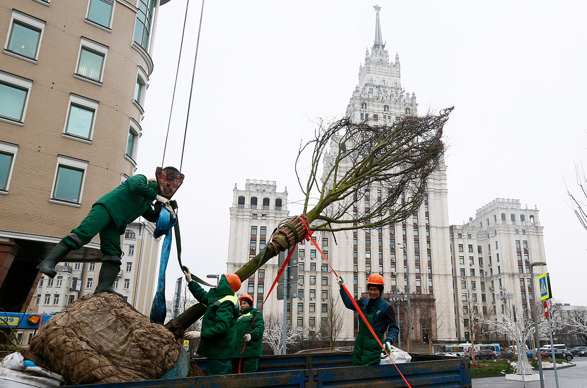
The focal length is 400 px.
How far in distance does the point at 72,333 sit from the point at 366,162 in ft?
21.2

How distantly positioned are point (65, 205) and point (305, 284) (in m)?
63.2

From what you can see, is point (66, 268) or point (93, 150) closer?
point (93, 150)

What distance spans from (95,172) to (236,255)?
6020 cm

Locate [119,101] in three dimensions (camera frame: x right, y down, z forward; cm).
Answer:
(-699, -371, 1616)

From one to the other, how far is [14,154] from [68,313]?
38.7 ft

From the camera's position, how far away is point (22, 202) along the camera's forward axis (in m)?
13.2

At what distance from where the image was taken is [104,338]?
164 inches

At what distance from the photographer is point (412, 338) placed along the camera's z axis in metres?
66.4

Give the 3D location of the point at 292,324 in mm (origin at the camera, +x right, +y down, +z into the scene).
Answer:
(-124, 22311, 68625)

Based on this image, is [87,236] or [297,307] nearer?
[87,236]

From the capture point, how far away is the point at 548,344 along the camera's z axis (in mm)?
70188

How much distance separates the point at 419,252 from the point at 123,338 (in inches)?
2954

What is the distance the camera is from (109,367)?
3.92 meters

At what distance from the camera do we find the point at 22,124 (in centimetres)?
1380

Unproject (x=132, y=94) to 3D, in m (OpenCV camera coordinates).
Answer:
(-6.70, -4.14, 16.77)

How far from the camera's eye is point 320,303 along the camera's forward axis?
2867 inches

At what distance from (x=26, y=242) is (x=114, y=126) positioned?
5262 millimetres

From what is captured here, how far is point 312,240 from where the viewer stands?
6.80 m

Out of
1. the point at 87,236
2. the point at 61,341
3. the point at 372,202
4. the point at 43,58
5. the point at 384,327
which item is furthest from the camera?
the point at 372,202

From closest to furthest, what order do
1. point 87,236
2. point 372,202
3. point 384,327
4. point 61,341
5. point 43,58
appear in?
point 61,341
point 87,236
point 384,327
point 43,58
point 372,202

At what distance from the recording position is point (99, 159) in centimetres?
1515

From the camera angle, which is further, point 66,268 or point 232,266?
point 232,266
